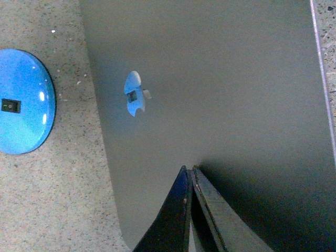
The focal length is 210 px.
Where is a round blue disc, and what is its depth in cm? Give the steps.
Pixel: (24, 102)
Opposite edges: (27, 52), (27, 152)
Span in pixels = 152 - 52 = 100 px
Actual span ≈ 12.6 cm
Distance from the camera = focal length × actual span / span in pixels = 210 × 12.6 / 100 = 26.5 cm
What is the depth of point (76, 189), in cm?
26.0
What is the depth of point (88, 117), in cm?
24.7
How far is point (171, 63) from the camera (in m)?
0.105
